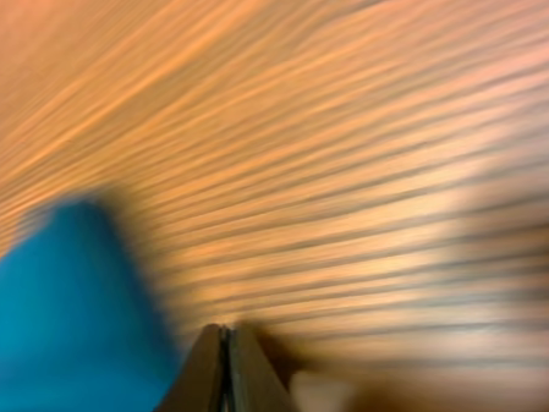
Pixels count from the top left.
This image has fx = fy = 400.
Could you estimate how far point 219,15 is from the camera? About 12.4 cm
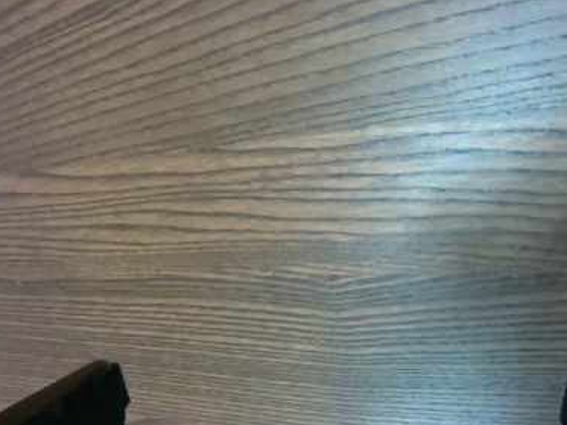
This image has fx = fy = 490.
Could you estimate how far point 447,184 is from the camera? About 22.3 cm
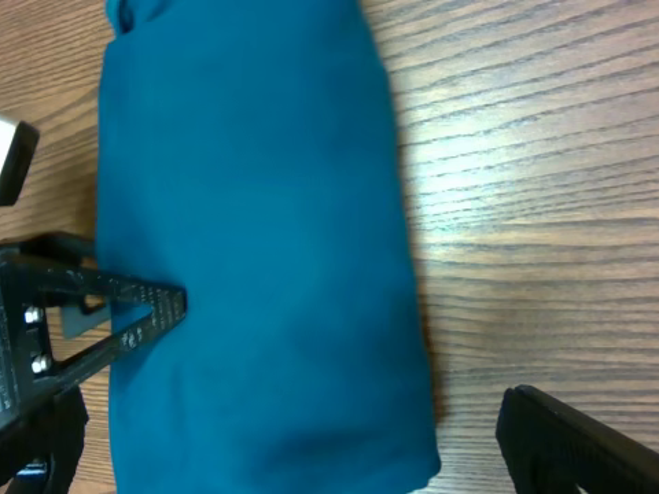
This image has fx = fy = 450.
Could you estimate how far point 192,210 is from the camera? About 22.9 cm
